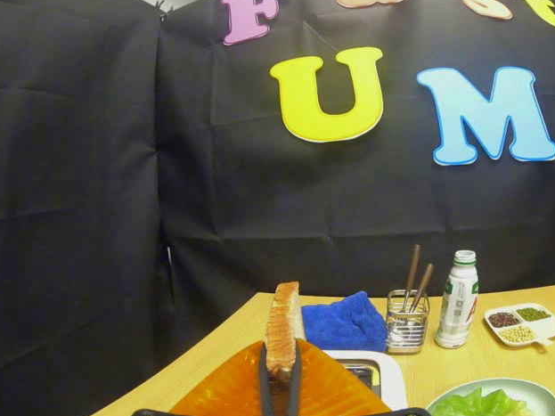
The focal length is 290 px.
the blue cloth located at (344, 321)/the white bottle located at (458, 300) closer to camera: the white bottle
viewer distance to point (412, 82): 62.1 centimetres
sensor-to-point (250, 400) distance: 8.0 centimetres
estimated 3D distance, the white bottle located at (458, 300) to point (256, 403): 44.1 centimetres
